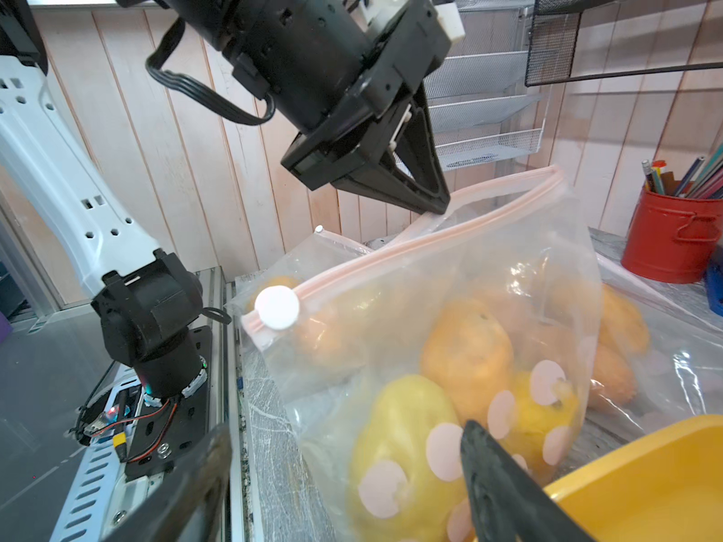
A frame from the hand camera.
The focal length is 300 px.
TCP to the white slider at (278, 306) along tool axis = 0.042 metres.
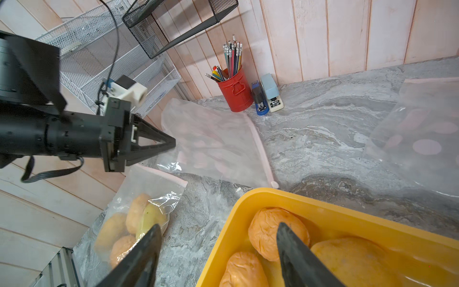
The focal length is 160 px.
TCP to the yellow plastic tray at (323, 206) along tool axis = 0.084 metres.
